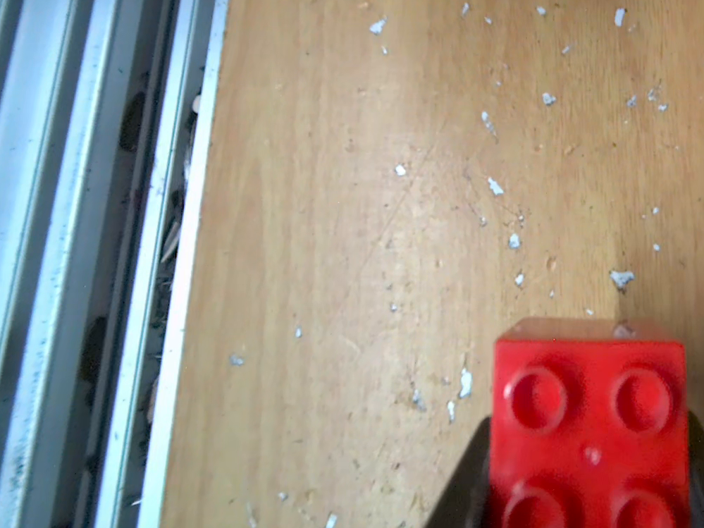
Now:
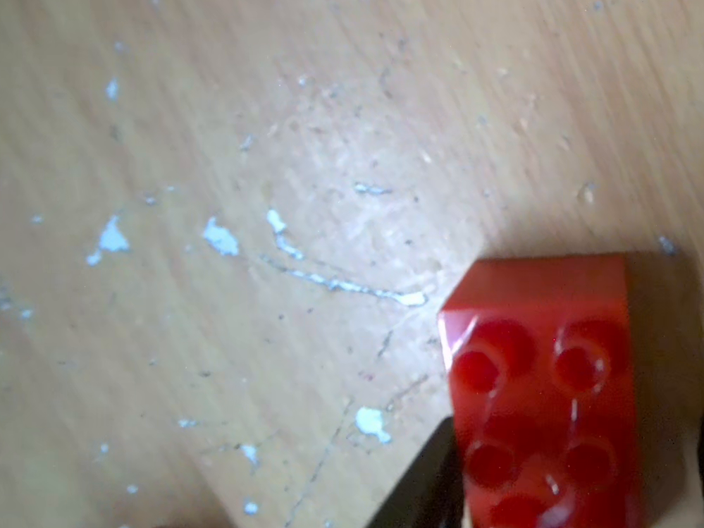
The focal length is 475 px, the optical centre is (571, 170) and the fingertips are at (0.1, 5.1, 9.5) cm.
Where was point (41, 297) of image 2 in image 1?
[679, 101]
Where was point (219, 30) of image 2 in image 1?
out of view
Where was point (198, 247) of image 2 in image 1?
out of view
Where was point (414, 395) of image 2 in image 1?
out of view
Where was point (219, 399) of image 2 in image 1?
out of view
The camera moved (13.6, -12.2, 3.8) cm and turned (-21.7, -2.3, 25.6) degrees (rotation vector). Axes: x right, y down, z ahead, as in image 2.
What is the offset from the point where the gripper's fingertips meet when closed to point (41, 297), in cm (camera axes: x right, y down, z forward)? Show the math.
In image 1: (679, 101)
Lens distortion: small
Corrected for the turn = (679, 101) rotated by (21.7, 2.3, -25.6) degrees = (626, -154)
Shift in x = 626 - 41 = 585 px
Pixels from centre = 626 - 571 = 55 px
Depth = (focal length × move right - pixels from centre × move ahead) / shift = (475 × 13.6 - 55 × 3.8) / 585 = (6460 - 209) / 585 = 6251 / 585 = 10.7 cm
Right of the camera ≈ -12.0 cm
Down from the camera ≈ 2.7 cm
From the fingertips = (right, down, depth) - fingertips = (-12.0, 2.7, 10.7) - (0.1, 5.1, 9.5) = (-12.1, -2.4, 1.2) cm
Between the fingers? no
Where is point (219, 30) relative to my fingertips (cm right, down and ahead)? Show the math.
In image 1: out of view, so can't triangulate
Depth ≈ 8.9 cm
Right of the camera = (x - centre x) × depth / focal length = (219 - 571) × 8.9 / 475 = -6.6 cm
Down from the camera = (y - centre y) × depth / focal length = (30 - 170) × 8.9 / 475 = -2.6 cm
From the fingertips = (right, down, depth) - fingertips = (-6.6, -2.6, 8.9) - (0.1, 5.1, 9.5) = (-6.7, -7.7, -0.6) cm
Between the fingers? no
